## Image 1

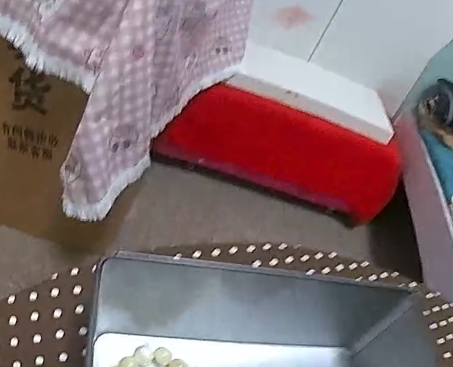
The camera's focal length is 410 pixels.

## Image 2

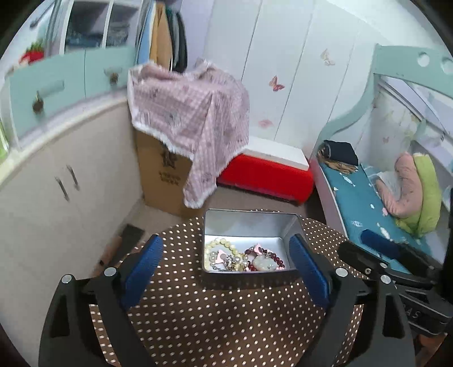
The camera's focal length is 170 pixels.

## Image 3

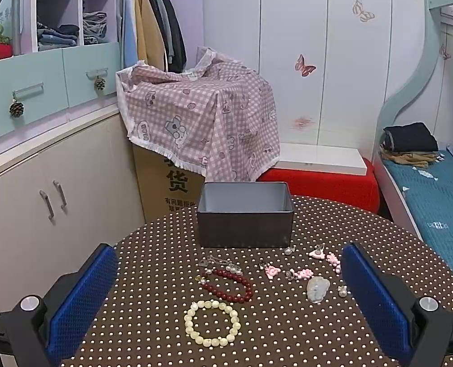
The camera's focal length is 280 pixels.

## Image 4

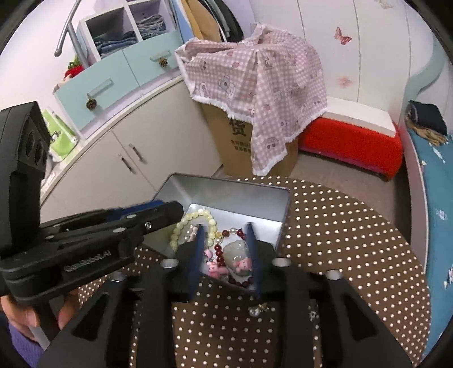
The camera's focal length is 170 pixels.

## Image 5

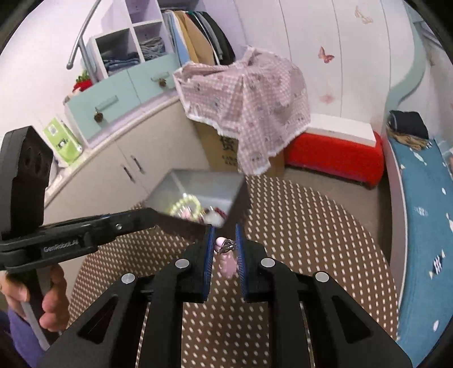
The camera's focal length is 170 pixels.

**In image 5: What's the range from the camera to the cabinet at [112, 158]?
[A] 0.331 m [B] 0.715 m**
B

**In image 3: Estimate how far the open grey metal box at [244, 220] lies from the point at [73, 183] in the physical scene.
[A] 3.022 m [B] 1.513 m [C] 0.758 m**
C

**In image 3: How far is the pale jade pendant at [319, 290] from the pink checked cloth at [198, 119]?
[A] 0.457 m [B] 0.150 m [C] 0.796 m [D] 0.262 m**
C

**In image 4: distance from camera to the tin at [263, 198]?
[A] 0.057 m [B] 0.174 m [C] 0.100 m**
B

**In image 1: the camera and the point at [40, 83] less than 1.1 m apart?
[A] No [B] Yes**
B

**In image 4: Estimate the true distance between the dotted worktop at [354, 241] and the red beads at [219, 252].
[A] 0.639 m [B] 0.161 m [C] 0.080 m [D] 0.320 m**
B

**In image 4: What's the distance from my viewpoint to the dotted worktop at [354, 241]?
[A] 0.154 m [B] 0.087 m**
A

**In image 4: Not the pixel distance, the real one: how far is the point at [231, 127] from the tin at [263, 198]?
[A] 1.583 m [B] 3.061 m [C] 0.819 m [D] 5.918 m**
C

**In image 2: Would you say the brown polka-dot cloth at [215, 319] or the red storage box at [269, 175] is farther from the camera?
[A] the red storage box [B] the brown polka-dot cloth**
A

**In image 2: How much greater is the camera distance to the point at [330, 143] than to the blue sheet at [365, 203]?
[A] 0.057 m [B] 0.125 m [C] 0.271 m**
C

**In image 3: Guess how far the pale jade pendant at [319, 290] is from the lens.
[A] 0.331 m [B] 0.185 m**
A

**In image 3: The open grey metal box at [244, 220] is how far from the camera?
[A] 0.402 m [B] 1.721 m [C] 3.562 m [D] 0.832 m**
A

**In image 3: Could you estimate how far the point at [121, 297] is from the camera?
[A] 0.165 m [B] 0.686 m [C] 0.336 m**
C

